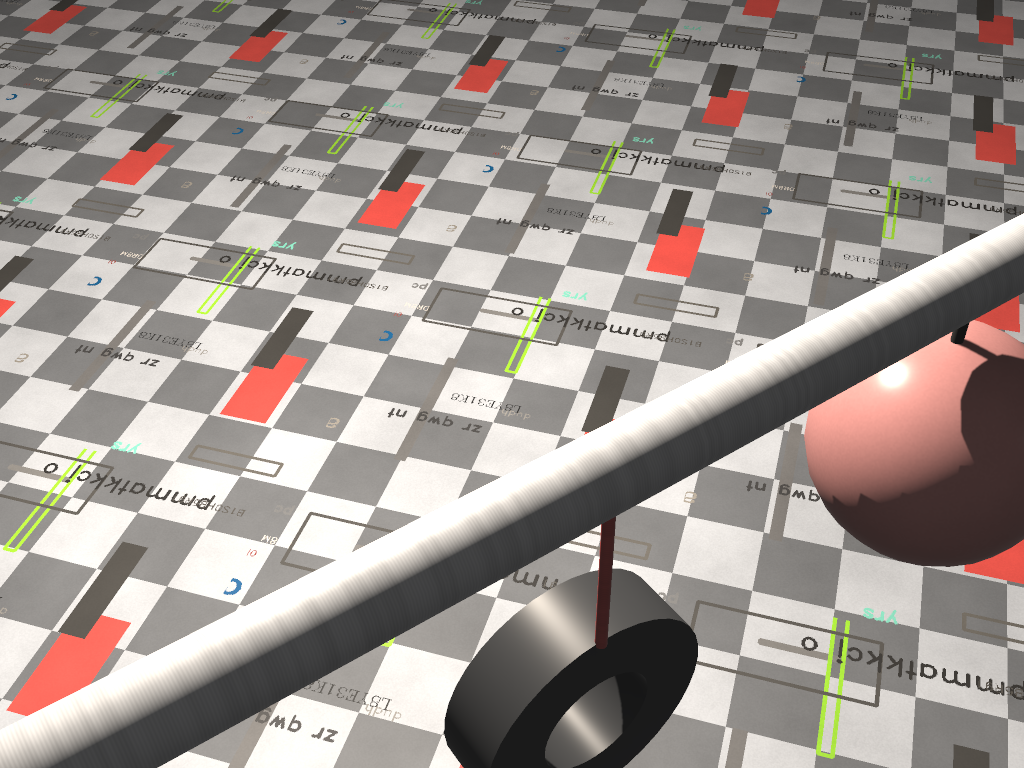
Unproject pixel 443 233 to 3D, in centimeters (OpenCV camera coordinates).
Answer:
(-4.1, -8.9, 70.7)

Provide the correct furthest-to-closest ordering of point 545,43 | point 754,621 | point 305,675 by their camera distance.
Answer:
point 545,43 → point 754,621 → point 305,675

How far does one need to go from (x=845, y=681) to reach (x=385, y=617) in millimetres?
314

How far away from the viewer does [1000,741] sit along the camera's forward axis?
44.8cm

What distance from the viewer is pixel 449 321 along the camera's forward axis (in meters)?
0.643

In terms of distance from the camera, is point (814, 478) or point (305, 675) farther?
point (814, 478)

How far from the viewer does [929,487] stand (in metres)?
0.287

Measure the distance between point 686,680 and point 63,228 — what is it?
0.540 m

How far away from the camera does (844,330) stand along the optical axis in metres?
0.255

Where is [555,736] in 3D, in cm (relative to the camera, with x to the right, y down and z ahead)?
(1.1, 9.1, 30.9)

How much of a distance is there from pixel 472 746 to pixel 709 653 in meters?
0.219

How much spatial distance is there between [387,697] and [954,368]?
26.7 centimetres

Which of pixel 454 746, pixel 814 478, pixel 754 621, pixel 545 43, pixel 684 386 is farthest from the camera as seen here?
pixel 545 43

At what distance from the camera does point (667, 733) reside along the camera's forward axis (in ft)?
1.483

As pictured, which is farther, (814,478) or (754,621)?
(754,621)

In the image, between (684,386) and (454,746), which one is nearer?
(684,386)

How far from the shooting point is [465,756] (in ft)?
0.936

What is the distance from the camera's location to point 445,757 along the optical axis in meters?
0.445

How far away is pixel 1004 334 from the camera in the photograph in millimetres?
303

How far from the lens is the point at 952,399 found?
28.5 centimetres

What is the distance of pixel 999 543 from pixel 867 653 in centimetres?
19.6

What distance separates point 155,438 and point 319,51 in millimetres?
418

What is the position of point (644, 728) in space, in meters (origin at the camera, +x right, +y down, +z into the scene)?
(0.035, 0.091, 0.313)
